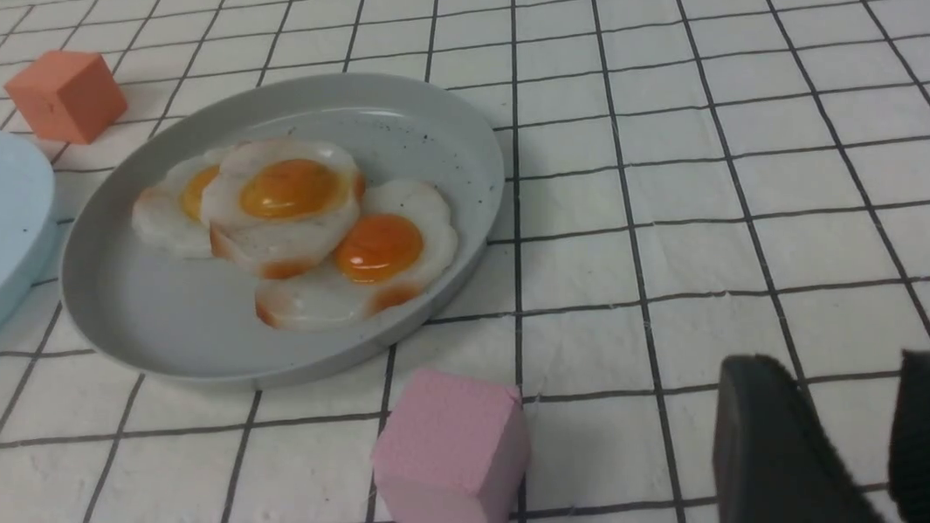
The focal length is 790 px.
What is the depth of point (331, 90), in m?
0.403
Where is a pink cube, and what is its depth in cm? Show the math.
Pixel: (452, 440)
Edges: (375, 445), (529, 445)
Apparent size = 529 - 375 = 154 px
Actual size ~ 4.7 cm
Depth = focal length * actual size / apparent size = 790 * 4.7 / 154 = 24.1 cm
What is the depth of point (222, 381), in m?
0.277
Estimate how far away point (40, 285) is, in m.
0.345
